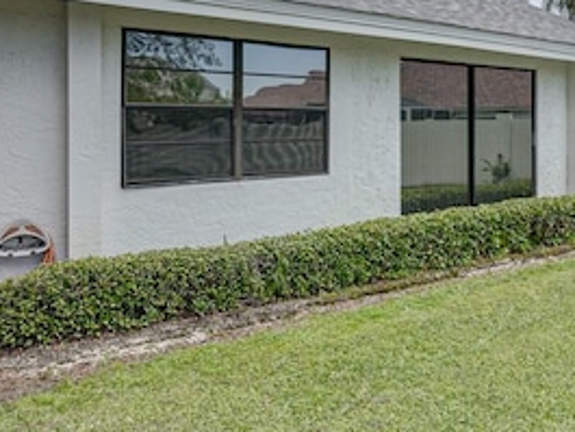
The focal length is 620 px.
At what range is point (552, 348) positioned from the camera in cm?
460

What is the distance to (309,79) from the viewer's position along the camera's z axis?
25.3 feet

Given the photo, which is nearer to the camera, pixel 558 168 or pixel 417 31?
pixel 417 31

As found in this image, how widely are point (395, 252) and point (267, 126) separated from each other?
2.15 m

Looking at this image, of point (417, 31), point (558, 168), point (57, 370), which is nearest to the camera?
point (57, 370)

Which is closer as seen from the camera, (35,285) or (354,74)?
(35,285)

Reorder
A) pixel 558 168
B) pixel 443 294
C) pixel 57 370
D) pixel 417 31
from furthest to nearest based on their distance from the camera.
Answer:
pixel 558 168 > pixel 417 31 > pixel 443 294 > pixel 57 370

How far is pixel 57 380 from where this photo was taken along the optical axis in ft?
15.4

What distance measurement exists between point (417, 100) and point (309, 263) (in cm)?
375

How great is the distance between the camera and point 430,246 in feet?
23.0

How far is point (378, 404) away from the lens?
3.92m

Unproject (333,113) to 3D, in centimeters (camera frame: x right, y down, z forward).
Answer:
(63, -133, 790)

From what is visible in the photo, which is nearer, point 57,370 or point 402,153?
point 57,370

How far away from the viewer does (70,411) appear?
4.19 m

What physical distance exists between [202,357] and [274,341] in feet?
1.87

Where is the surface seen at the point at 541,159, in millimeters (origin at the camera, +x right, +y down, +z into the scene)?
(4499, -985, 10192)

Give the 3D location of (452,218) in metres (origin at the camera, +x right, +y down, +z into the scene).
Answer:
(2.02, 0.02, 7.23)

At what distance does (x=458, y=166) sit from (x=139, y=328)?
5715 millimetres

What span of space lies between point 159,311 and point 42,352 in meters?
0.91

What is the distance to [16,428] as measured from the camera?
13.2 ft

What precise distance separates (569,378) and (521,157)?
673cm

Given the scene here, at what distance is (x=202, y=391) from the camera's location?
432 cm

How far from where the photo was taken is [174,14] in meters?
6.47
